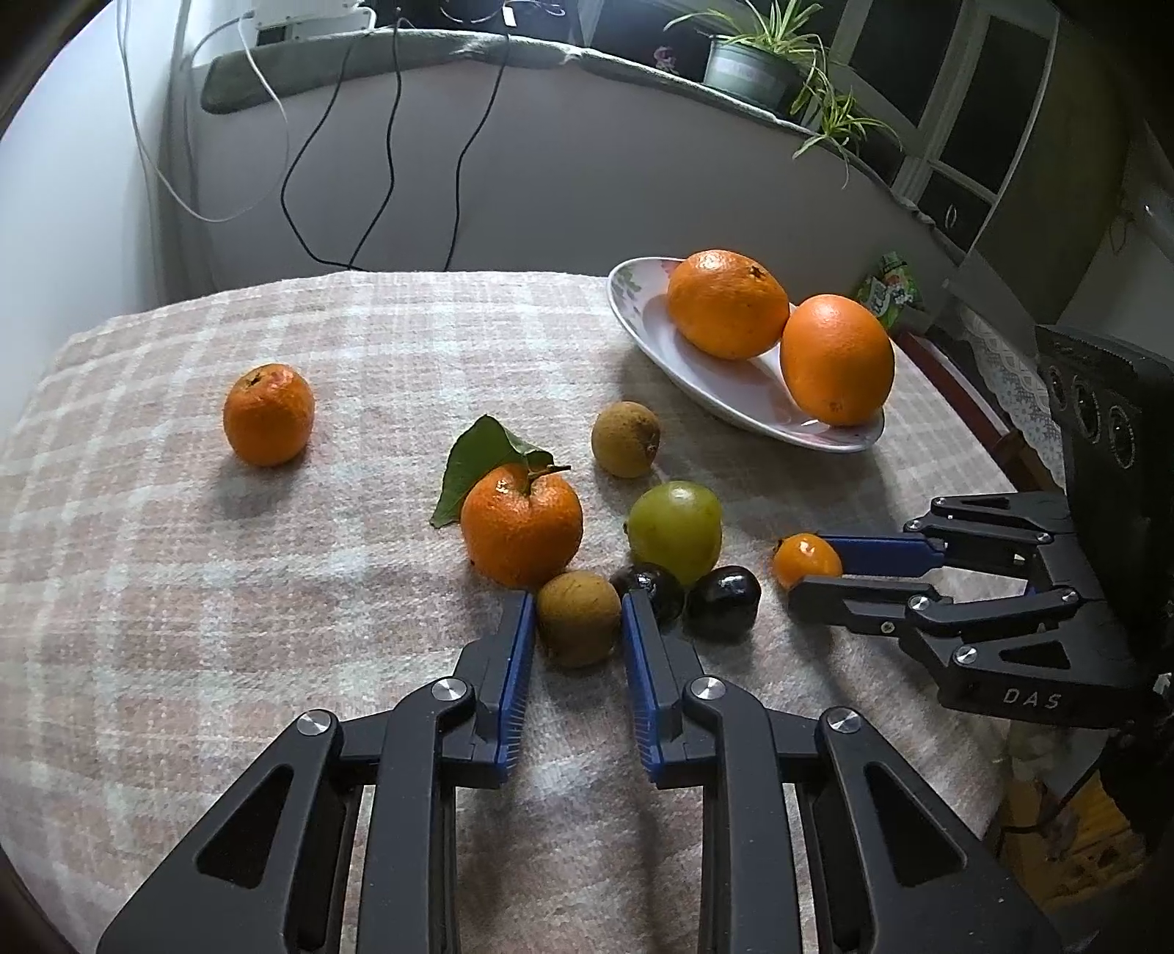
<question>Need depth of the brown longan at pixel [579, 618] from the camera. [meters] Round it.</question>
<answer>0.12 meters.</answer>
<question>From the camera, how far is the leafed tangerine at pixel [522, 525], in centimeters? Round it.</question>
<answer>12 centimeters.</answer>
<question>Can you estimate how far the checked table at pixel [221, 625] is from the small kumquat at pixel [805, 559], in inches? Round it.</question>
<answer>8 inches.</answer>
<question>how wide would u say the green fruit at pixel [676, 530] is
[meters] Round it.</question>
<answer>0.03 meters.</answer>
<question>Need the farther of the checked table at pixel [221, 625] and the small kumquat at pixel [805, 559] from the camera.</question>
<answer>The small kumquat.</answer>
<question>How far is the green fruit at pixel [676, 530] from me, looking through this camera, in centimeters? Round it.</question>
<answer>14 centimeters.</answer>
